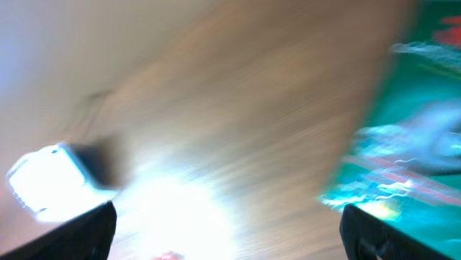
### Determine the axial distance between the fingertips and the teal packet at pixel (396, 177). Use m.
0.128 metres.

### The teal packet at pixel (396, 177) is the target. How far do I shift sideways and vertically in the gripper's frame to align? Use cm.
Right: 17.4 centimetres, then down: 7.4 centimetres.

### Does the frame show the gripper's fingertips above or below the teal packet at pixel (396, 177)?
Below.

